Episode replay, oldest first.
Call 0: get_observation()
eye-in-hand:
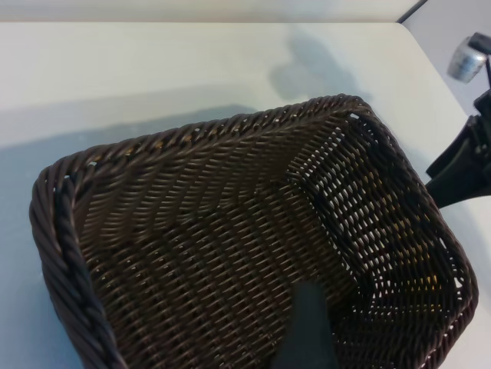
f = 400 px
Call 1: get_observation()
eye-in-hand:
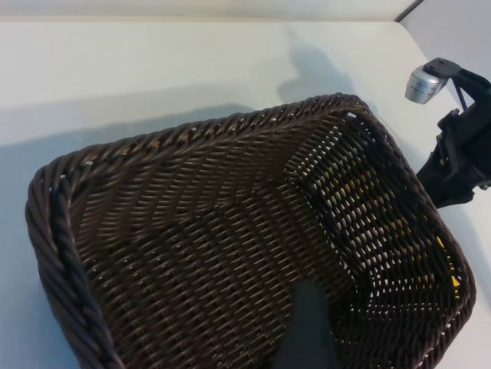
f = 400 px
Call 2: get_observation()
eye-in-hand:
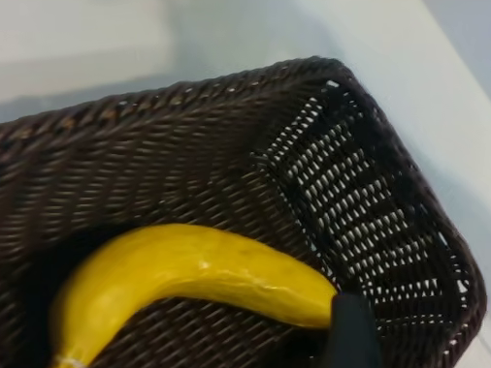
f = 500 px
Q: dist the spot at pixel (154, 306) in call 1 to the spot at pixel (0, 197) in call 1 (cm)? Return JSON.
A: {"value_cm": 11}
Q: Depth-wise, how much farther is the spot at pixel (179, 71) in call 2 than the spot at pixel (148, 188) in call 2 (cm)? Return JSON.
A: {"value_cm": 7}
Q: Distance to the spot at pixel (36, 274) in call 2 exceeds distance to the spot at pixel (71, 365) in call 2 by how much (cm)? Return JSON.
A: {"value_cm": 4}
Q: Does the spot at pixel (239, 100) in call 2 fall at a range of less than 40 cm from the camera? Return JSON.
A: {"value": true}
